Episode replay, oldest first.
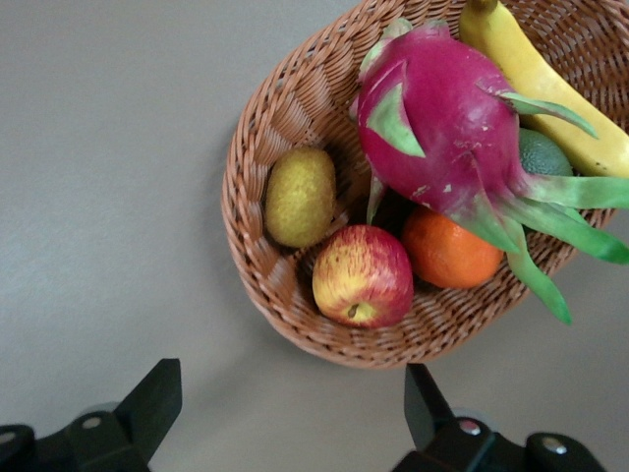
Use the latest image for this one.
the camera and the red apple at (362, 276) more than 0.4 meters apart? no
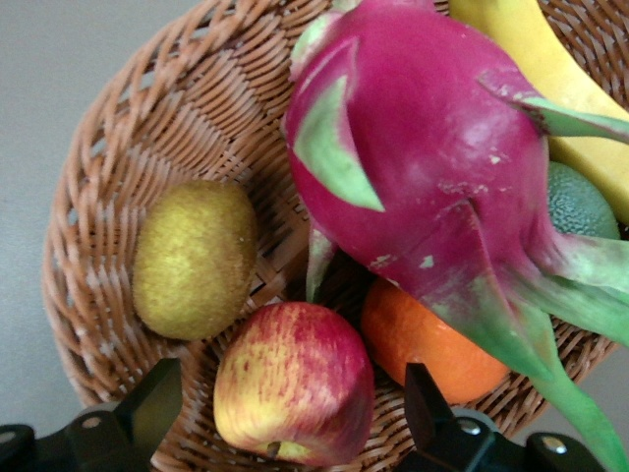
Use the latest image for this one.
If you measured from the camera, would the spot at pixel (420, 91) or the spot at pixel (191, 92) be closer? the spot at pixel (420, 91)
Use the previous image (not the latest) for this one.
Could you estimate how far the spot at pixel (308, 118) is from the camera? approximately 0.29 meters
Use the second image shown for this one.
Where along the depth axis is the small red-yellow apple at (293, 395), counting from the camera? approximately 0.15 meters
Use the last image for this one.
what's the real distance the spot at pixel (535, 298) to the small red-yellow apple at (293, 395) approximately 0.10 meters
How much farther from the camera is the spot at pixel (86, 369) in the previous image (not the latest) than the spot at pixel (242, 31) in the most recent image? 0.15 meters
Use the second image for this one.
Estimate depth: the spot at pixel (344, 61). approximately 0.13 meters
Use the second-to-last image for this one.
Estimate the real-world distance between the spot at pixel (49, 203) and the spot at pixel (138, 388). approximately 0.22 meters
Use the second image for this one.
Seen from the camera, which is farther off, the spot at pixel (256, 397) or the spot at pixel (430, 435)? the spot at pixel (256, 397)
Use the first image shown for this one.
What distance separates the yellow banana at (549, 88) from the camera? approximately 0.29 meters
